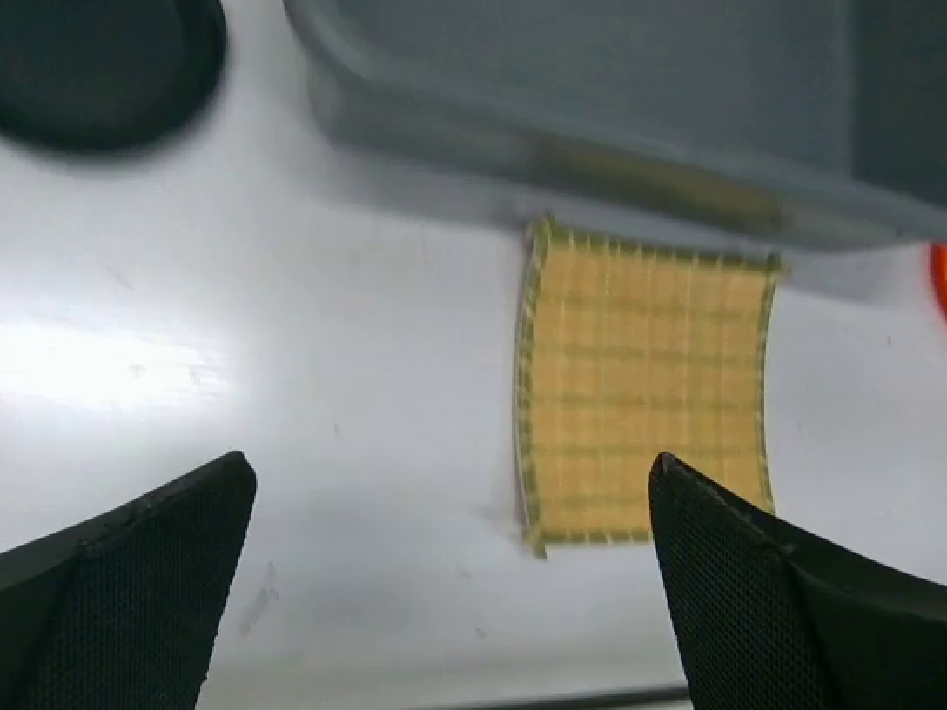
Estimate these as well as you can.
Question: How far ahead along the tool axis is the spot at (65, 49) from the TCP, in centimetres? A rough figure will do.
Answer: 28

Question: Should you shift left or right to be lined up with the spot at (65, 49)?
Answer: left

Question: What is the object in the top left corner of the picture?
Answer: It is a dark, round dish, like a plate or shallow bowl.

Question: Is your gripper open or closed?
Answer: It is open.

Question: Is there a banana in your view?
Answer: No, there is no banana in view.

